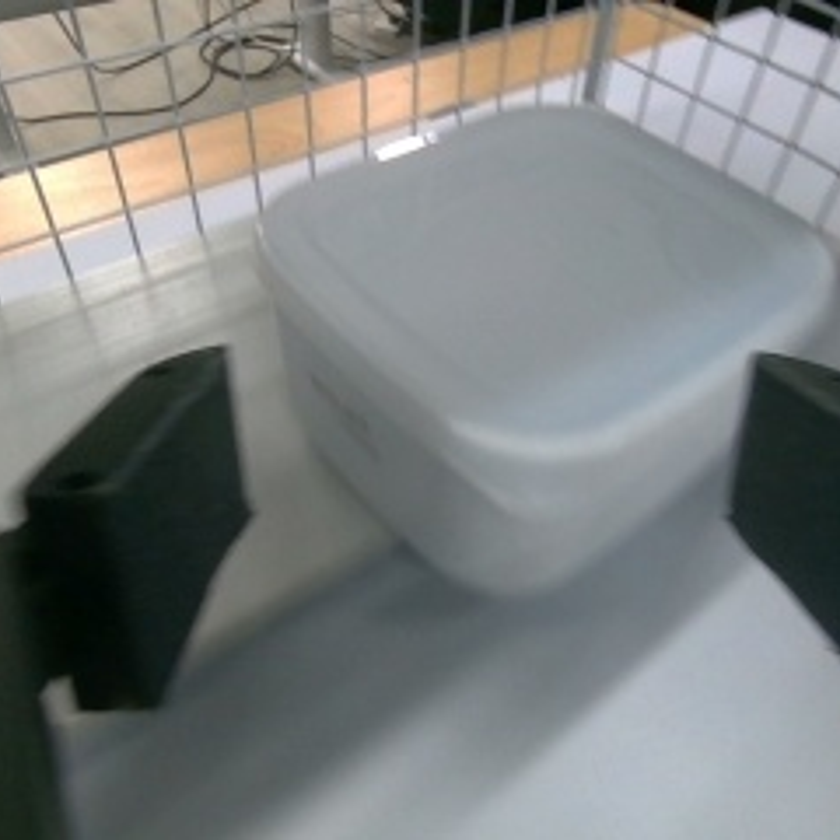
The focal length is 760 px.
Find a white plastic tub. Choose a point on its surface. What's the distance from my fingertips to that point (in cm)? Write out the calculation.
Where the fingertips would meet: pixel (505, 433), depth ~ 11.2 cm
White plastic tub: pixel (537, 330), depth ~ 16.7 cm
Forward = object depth - fingertip depth = 16.7 - 11.2 = 5.5 cm
Right of the fingertips ~ 1.2 cm
Down from the fingertips ~ -2.2 cm
Distance = sqrt(forward**2 + right**2 + down**2) = sqrt(5.5**2 + 1.2**2 + (-2.2)**2) = 6.0 cm
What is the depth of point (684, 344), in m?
0.17
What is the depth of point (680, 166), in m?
0.22
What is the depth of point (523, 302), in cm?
17.4
